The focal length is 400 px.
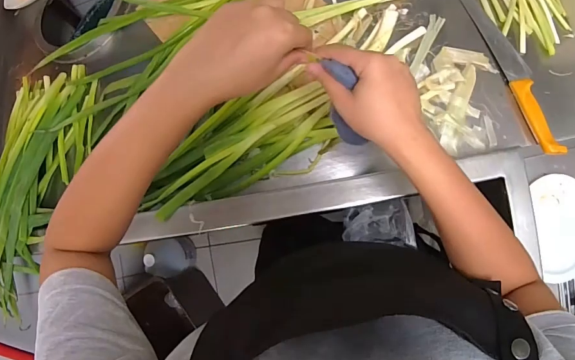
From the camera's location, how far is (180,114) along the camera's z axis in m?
0.289

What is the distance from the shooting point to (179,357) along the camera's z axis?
251 millimetres

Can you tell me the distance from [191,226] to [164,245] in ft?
2.590

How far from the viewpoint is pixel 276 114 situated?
0.559 metres

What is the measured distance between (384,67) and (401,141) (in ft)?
0.223

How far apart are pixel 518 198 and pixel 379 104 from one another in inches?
11.83

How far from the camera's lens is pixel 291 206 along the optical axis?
51.8 centimetres

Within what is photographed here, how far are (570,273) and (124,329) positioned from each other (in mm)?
841

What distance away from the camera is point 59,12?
86.7 centimetres

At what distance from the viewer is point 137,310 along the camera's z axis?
1172mm

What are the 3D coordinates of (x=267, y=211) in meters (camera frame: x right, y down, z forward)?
(-0.027, 0.042, 0.523)

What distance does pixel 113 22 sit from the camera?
588 mm

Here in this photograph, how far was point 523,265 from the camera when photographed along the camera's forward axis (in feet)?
1.104

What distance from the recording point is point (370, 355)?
23.2cm

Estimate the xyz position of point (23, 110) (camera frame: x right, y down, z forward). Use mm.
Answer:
(-486, -121, 599)

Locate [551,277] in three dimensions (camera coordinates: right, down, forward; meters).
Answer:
(0.558, 0.213, 0.690)
